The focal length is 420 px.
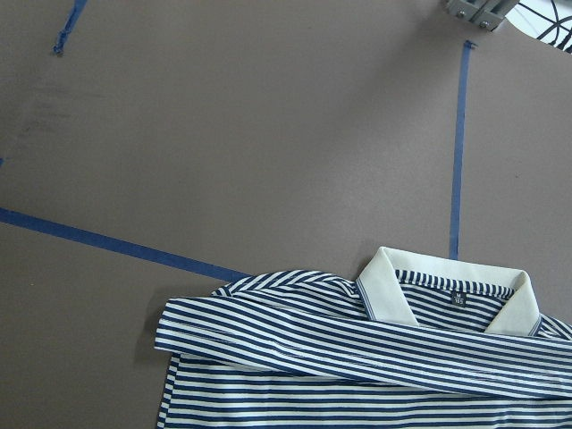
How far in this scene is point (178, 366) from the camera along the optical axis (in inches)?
12.08

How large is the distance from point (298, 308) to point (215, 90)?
21.3cm

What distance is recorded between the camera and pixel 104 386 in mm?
291

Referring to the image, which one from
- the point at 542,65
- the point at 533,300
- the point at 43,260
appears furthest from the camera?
the point at 542,65

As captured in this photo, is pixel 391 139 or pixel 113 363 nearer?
pixel 113 363

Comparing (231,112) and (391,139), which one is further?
(391,139)

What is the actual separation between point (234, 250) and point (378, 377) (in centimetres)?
15.6

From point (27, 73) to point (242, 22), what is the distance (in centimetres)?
20.3

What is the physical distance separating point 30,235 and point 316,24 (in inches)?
13.44

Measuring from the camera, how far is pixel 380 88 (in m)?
0.440

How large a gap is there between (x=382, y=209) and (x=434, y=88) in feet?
0.555

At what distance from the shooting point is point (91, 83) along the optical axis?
35.8 centimetres

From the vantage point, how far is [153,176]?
1.139 ft

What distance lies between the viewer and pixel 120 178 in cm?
33.9

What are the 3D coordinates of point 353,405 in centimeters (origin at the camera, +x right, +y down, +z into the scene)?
(5.3, 15.0, 33.0)

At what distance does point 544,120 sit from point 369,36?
0.234m

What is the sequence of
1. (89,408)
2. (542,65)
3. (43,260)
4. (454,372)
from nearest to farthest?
1. (89,408)
2. (43,260)
3. (454,372)
4. (542,65)

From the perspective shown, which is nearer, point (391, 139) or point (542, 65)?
point (391, 139)

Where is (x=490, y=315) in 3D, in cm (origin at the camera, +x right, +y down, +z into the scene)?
(19.0, 9.2, 38.8)

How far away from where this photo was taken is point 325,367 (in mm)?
329

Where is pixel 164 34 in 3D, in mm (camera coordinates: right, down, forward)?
(-116, -173, 392)

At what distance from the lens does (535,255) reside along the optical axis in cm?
42.6

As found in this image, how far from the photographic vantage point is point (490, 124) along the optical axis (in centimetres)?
46.7
